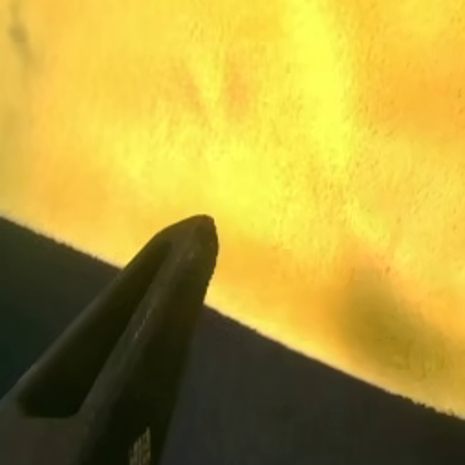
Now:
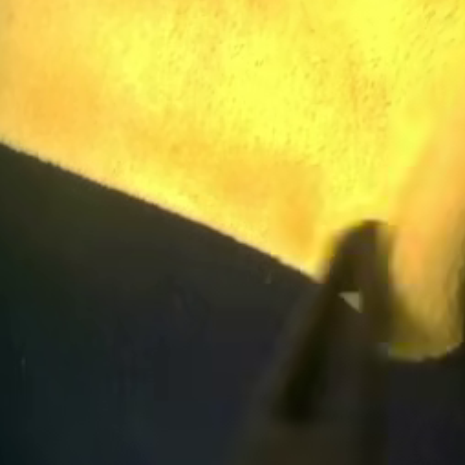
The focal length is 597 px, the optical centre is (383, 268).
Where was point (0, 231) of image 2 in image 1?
[18, 298]
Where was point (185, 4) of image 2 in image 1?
[176, 117]
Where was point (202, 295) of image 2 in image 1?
[193, 357]
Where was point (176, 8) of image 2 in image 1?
[169, 120]
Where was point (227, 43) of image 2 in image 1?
[211, 149]
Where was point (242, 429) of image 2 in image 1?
out of view
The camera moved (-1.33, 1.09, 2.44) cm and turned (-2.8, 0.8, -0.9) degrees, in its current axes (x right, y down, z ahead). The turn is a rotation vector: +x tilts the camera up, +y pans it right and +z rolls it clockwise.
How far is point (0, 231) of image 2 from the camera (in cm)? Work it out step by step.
Same point in image 1: (18, 298)
Lens distortion: small
Without the rotation = (18, 298) rotated by (2.8, -0.8, 0.9) degrees = (7, 263)
Disparity in y = 263 - 231 = 32 px
Pixels from centre = 263 - 268 = -5 px
Depth = (focal length · move down - pixels from centre · move ahead) / disparity = (597 · 1.09 - (-5) · 2.44) / 32 = (650.73 - (-12.2)) / 32 = 662.93 / 32 = 20.7 cm
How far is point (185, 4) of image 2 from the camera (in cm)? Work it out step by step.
Same point in image 1: (176, 117)
Lens distortion: small
Without the rotation = (176, 117) rotated by (2.8, -0.8, 0.9) degrees = (166, 81)
Disparity in y = 81 - 4 = 77 px
Pixels from centre = 81 - 268 = -187 px
Depth = (focal length · move down - pixels from centre · move ahead) / disparity = (597 · 1.09 - (-187) · 2.44) / 77 = (650.73 - (-456.28)) / 77 = 1107.01 / 77 = 14.4 cm
